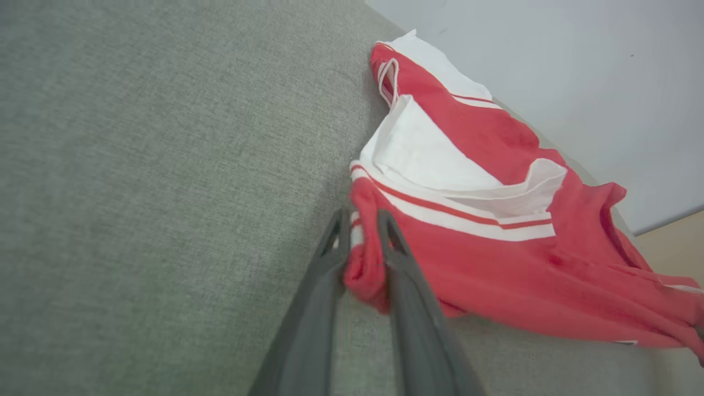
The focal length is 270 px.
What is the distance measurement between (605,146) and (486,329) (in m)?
0.900

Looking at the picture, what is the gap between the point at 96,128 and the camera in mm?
95

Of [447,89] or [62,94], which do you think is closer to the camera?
[62,94]

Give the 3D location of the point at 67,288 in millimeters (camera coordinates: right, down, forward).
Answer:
(-84, 24, 75)

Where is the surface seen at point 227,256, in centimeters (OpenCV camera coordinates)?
(-4.6, 1.8, 9.9)

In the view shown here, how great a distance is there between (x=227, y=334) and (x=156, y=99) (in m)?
0.100

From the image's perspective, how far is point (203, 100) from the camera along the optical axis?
12.1 cm

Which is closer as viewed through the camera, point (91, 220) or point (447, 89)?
point (91, 220)

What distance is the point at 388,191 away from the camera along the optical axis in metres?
0.145

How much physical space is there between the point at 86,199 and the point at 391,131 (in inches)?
5.63

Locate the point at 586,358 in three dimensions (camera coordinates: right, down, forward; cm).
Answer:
(18.3, 11.7, 19.7)

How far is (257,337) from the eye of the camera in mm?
94

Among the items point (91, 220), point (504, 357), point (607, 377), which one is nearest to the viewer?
point (91, 220)

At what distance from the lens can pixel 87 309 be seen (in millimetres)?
75

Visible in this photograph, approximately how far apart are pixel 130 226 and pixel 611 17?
81.6 centimetres

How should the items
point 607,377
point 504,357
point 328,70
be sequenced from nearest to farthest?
point 504,357, point 328,70, point 607,377

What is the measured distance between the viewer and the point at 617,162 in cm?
77.5

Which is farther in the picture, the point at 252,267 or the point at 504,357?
the point at 504,357

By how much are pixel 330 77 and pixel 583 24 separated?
648mm

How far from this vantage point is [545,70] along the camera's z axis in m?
0.578

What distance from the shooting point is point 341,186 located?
0.139 metres

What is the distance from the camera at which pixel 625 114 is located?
2.145 feet
